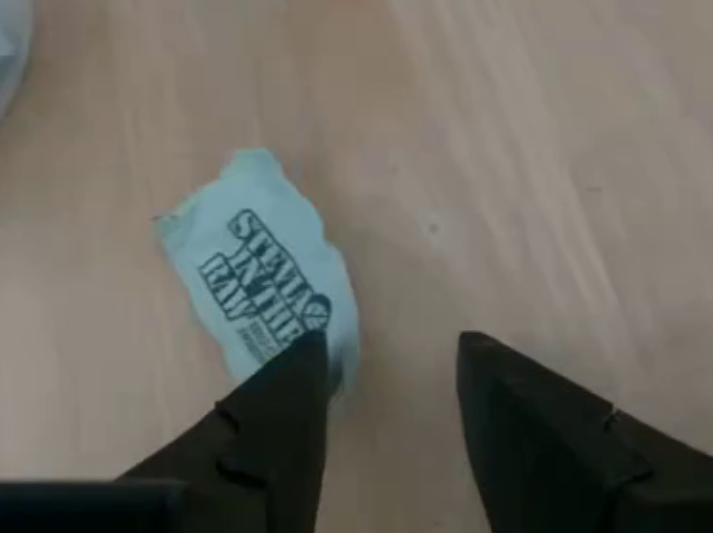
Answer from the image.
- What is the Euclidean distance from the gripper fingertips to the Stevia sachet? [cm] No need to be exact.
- 3 cm.
